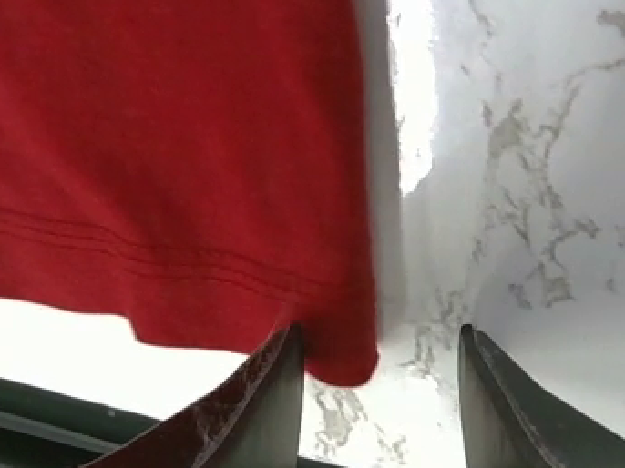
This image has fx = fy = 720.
If the left and right halves of the photo were swapped, would the part of the red cloth at (x=86, y=97) end up in the left half?
no
In a list sorted by increasing x-coordinate, would an object exactly at the image centre come after or before the red cloth at (x=86, y=97)?
after
